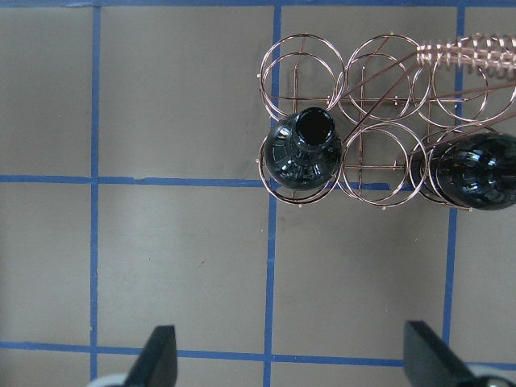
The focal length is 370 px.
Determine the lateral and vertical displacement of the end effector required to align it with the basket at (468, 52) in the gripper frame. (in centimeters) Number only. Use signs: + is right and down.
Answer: [8.4, -12.2]
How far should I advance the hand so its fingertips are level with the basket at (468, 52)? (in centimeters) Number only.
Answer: 2.1
